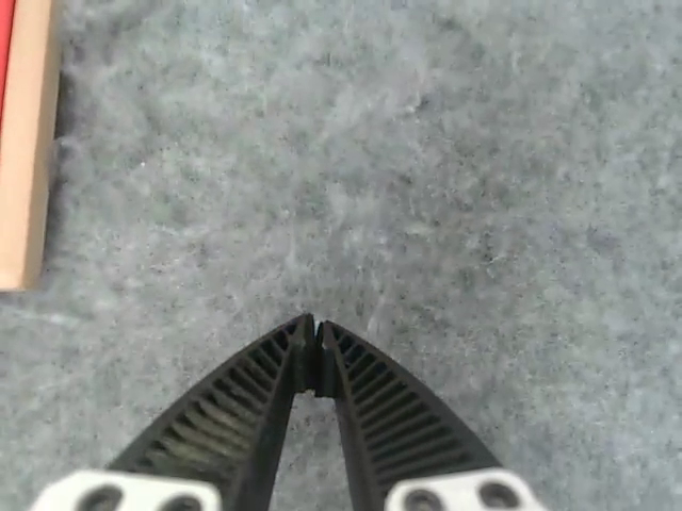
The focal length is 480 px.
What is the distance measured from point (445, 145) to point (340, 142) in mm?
33

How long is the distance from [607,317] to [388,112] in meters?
0.093

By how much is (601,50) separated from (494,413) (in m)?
0.123

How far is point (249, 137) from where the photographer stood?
147 millimetres

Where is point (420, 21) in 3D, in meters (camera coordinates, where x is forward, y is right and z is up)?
(0.157, 0.027, 0.074)

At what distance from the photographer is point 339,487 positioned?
0.134m

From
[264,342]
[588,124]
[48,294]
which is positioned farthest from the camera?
[588,124]

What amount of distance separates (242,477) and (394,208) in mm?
92

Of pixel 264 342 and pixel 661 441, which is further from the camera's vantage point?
pixel 661 441

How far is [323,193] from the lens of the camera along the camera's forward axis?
14.7cm

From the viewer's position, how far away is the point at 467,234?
0.149m

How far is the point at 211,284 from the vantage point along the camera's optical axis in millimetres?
140

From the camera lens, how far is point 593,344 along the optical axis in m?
0.148

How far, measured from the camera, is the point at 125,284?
0.138 m

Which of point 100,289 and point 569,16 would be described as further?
point 569,16

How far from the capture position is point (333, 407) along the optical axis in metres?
0.136

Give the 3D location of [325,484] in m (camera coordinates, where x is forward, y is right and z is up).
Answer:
(0.134, -0.003, -0.065)

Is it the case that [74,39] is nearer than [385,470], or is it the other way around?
[385,470]

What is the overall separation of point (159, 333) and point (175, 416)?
0.052 m

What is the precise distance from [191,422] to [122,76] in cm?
10.8

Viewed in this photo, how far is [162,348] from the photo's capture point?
0.448ft

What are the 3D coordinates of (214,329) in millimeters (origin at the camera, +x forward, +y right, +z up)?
(138, -34, -23)

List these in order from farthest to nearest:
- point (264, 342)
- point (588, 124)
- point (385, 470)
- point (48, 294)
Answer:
1. point (588, 124)
2. point (48, 294)
3. point (264, 342)
4. point (385, 470)
